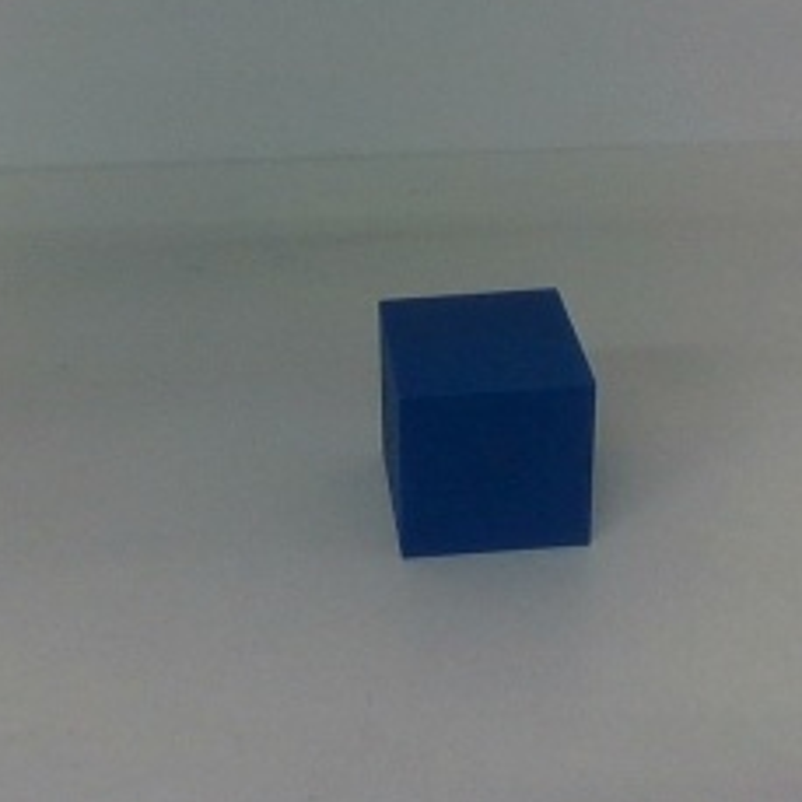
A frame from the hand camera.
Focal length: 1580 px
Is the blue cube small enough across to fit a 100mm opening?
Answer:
yes
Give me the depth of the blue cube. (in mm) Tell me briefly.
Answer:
Roughly 395mm.
